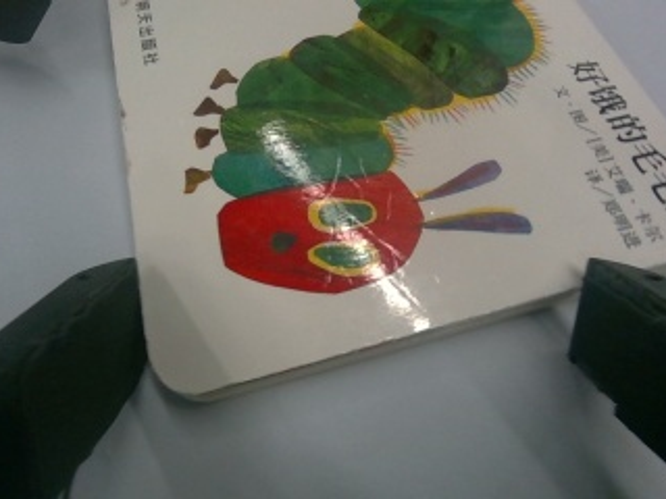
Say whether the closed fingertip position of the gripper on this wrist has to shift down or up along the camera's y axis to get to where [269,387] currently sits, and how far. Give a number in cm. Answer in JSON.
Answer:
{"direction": "down", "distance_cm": 2.1}

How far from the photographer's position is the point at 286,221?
9.0 cm

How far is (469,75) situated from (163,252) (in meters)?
0.088

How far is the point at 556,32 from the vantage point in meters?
0.116

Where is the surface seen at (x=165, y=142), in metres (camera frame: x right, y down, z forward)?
(-0.037, -0.024, 0.099)

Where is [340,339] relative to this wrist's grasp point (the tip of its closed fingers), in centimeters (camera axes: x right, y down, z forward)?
(-0.4, 1.0, -3.1)

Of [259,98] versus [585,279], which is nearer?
[585,279]

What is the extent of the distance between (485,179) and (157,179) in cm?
7.5

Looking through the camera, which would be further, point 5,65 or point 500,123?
point 5,65

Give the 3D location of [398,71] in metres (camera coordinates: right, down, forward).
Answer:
(0.015, -0.042, 0.107)

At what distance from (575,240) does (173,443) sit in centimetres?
8.9

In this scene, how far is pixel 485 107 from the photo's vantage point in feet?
0.385

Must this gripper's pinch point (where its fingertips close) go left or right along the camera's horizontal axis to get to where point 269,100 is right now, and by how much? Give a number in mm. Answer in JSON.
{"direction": "left", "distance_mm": 19}

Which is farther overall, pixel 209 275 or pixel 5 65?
pixel 5 65

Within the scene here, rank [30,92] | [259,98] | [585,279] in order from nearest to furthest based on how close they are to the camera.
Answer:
[585,279], [259,98], [30,92]

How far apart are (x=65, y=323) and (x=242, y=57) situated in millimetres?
76

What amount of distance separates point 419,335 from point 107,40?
5.20 inches

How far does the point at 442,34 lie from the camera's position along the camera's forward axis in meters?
0.115

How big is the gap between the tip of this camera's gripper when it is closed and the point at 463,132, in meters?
0.045

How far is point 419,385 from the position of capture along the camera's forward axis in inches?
3.74

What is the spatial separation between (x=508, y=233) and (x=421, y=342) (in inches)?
1.13

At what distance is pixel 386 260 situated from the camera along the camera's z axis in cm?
8.8

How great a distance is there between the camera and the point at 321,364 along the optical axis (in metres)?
0.087

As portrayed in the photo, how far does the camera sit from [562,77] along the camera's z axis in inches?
4.25

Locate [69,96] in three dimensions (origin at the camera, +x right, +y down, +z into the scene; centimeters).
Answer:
(-7.8, -4.5, 13.0)

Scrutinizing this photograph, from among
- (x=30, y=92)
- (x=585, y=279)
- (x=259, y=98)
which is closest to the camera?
(x=585, y=279)

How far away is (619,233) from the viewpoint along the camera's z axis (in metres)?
0.092
